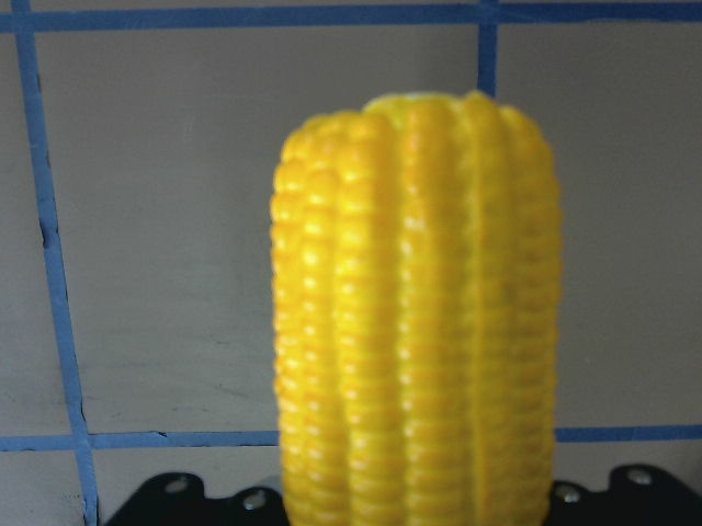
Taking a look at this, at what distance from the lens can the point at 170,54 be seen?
261 mm

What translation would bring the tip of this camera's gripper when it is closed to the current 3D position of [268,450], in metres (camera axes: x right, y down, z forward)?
(-0.065, 0.057, 0.149)

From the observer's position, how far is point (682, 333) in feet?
0.96

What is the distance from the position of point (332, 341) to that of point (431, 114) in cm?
4.1

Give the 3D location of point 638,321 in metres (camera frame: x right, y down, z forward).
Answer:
(0.163, 0.034, 0.292)

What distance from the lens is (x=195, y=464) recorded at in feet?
1.02

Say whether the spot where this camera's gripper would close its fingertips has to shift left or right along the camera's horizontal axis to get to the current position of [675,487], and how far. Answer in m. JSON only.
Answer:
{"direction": "right", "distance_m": 0.054}

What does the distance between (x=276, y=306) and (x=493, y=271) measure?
4.0cm

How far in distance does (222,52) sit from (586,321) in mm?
249

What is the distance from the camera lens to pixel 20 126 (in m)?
0.27

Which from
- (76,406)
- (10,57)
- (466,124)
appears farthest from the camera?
(76,406)

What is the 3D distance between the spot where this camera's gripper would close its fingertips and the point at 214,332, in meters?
0.16

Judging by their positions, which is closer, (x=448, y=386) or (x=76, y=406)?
(x=448, y=386)

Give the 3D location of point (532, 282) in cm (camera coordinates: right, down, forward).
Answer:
(3.1, 0.4, 8.9)

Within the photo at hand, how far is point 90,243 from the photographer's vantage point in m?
0.28

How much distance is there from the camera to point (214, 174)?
27.4 centimetres

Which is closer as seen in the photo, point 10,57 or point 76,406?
point 10,57

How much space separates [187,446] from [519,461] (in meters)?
0.26

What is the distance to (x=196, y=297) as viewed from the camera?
0.948 feet

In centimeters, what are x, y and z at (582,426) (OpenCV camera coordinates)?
(13.7, 10.0, 30.6)

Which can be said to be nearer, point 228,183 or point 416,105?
point 416,105

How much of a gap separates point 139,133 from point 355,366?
0.23 meters

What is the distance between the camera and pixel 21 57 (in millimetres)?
261

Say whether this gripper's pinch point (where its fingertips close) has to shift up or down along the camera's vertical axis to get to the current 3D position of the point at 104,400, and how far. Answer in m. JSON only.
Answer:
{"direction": "down", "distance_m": 0.024}

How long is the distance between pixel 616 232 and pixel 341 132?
0.799 feet

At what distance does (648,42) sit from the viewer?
259 millimetres

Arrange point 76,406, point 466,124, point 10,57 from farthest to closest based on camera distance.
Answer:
point 76,406 → point 10,57 → point 466,124
